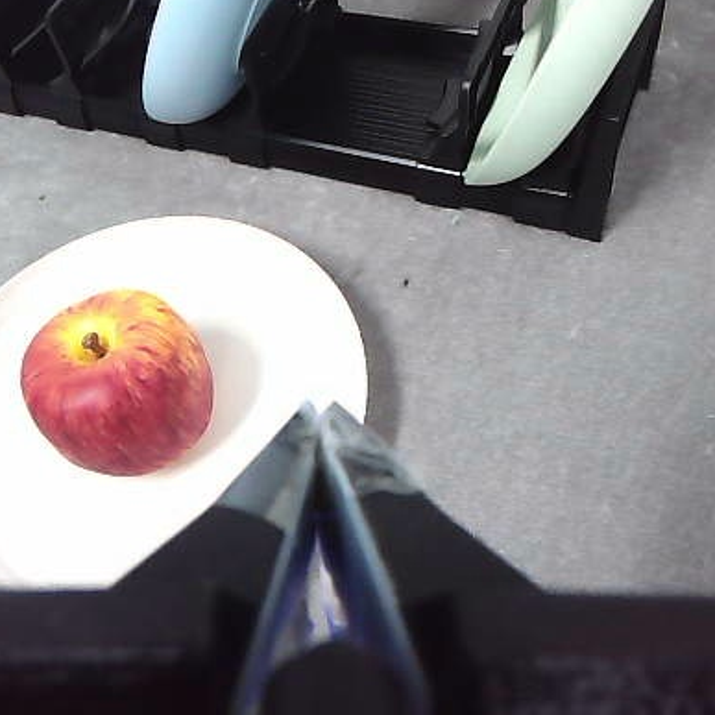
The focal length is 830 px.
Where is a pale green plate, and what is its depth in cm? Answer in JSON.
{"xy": [582, 4], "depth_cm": 27.3}
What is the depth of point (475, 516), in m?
0.33
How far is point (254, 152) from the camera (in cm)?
45.2
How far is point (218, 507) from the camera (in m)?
0.10
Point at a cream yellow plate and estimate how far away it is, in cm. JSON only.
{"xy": [12, 440], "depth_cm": 37.6}
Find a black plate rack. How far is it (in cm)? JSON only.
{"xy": [342, 106], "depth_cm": 47.1}
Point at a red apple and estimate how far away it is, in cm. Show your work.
Location: (117, 379)
Endpoints: (81, 302), (157, 470)
Span in pixels = √((157 − 81)² + (470 − 302)²) = 184 px
Real span ≈ 7.4 cm
Distance = focal length × real span / span in pixels = 830 × 7.4 / 184 = 33.4 cm
